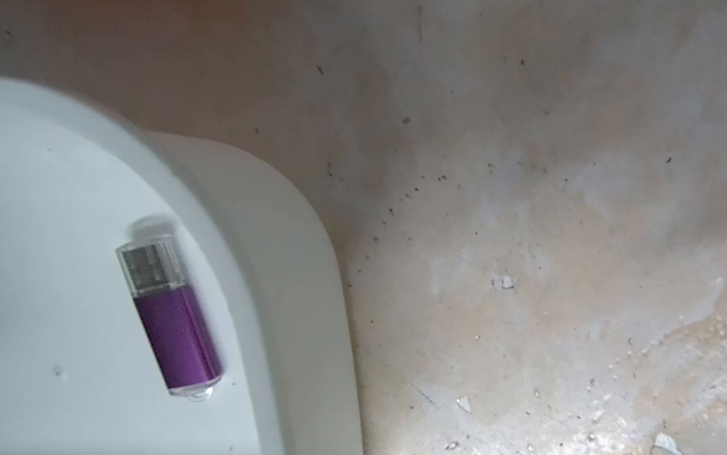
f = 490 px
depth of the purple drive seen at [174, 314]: 18.3 cm.
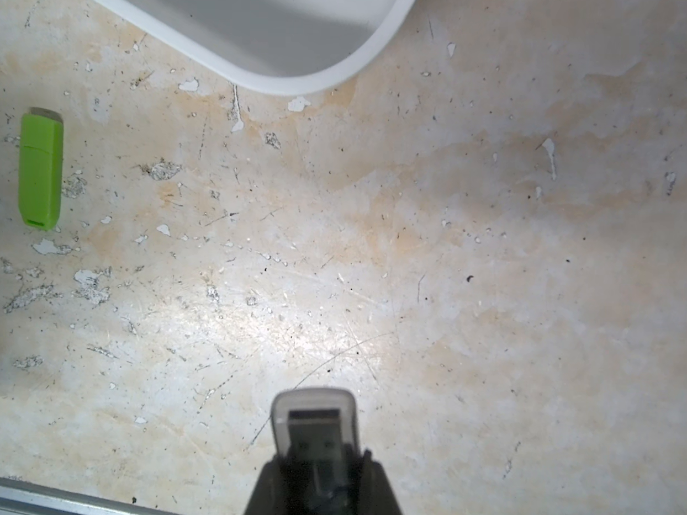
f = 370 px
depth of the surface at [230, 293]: 21.9 cm.
